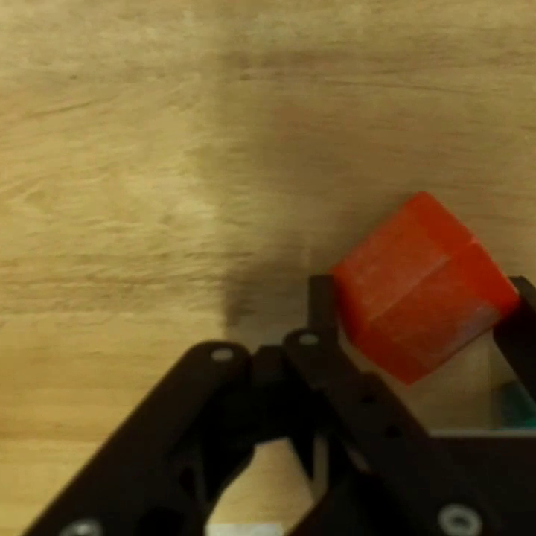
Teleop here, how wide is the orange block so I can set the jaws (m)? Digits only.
0.043
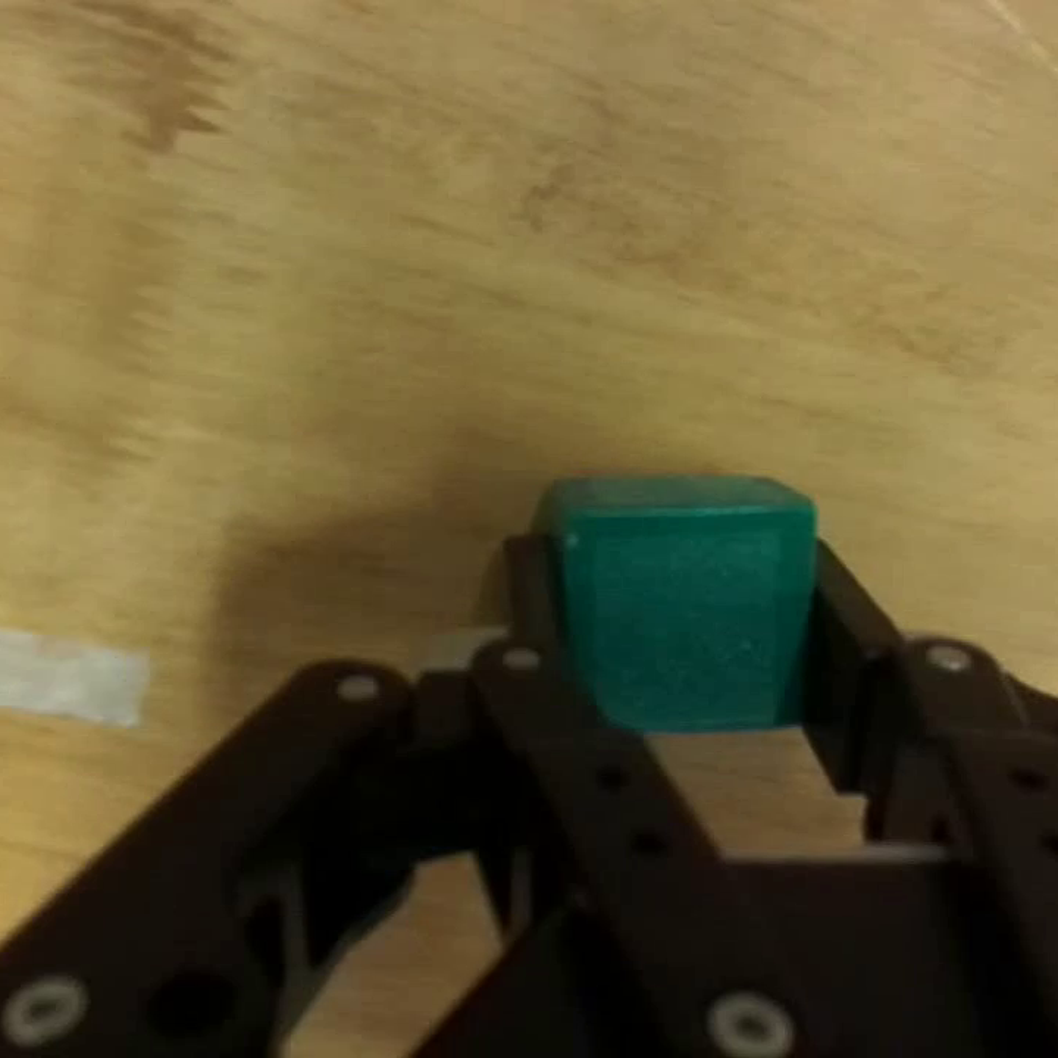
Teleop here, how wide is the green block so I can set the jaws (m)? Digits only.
0.035
